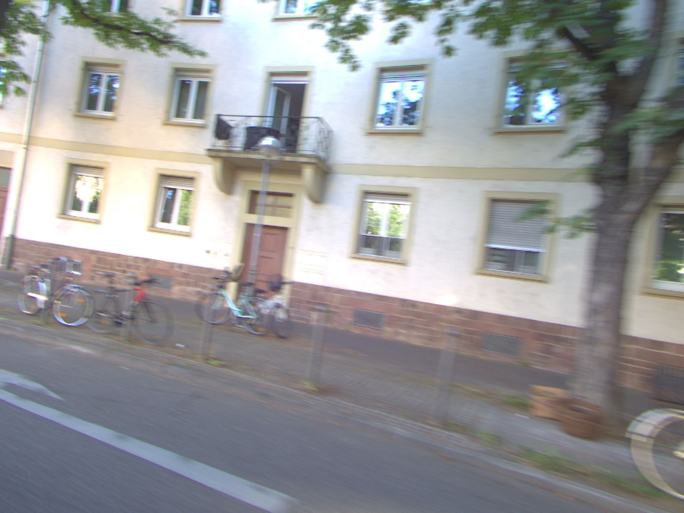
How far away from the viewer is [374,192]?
10.5 m

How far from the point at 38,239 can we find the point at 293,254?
321 inches

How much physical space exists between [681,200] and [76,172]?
50.0 feet

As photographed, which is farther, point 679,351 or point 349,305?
point 349,305

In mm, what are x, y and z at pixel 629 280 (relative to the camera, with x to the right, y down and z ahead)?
(3528, 286, 5265)

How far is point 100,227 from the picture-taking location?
12.4m

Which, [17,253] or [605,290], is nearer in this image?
[605,290]

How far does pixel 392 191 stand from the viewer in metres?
10.3

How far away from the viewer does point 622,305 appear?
5252 mm

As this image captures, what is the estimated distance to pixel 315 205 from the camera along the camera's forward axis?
11.0 metres

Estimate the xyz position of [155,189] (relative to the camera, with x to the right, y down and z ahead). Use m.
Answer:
(-5.45, -1.87, 12.23)

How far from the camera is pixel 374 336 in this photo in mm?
10009

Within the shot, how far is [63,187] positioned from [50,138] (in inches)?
60.4

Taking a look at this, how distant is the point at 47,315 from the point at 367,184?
7.13 meters

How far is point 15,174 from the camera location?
503 inches

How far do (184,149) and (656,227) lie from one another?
11451 millimetres

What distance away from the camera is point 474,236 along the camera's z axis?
31.1ft

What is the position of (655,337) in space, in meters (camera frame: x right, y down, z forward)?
(5.70, 1.43, 7.80)

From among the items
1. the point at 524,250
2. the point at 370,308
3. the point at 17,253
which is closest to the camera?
the point at 524,250

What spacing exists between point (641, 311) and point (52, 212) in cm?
1529

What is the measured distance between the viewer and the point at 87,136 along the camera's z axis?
12.7 m

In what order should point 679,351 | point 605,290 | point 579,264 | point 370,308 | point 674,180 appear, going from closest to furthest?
point 674,180, point 605,290, point 679,351, point 579,264, point 370,308

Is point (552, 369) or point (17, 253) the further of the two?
point (17, 253)
